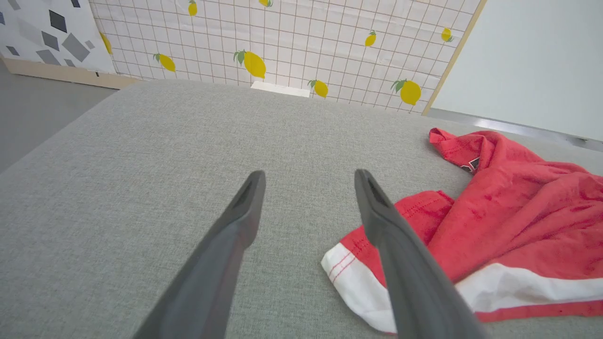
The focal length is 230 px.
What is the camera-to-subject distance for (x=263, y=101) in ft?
1.159

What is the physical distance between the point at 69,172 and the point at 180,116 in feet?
0.417

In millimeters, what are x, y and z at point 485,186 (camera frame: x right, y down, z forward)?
(177, 25, 214)

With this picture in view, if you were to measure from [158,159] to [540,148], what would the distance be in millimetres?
560

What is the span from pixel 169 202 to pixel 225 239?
152 mm

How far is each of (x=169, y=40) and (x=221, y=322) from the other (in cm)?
98.0

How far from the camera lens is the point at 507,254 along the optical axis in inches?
6.68

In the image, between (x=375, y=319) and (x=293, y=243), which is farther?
(x=293, y=243)

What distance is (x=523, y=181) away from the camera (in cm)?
24.0

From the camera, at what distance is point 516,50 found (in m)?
0.876

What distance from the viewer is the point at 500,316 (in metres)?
0.156

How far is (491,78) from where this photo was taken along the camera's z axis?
960mm

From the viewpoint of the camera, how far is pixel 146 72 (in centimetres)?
89.3

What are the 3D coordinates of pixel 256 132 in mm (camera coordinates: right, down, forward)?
(-54, -35, 283)

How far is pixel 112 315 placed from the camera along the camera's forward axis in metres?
0.136

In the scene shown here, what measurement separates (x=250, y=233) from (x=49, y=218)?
0.206 m

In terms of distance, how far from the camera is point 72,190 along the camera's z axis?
0.651ft

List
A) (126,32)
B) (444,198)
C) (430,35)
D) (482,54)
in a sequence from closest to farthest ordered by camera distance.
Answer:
(444,198) < (430,35) < (126,32) < (482,54)

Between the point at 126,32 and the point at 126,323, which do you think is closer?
the point at 126,323

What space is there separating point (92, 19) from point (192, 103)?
2.751 ft

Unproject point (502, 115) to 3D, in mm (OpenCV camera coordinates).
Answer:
(967, -216, 1065)

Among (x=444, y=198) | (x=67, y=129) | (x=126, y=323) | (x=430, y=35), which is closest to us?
(x=126, y=323)

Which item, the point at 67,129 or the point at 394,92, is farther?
the point at 394,92
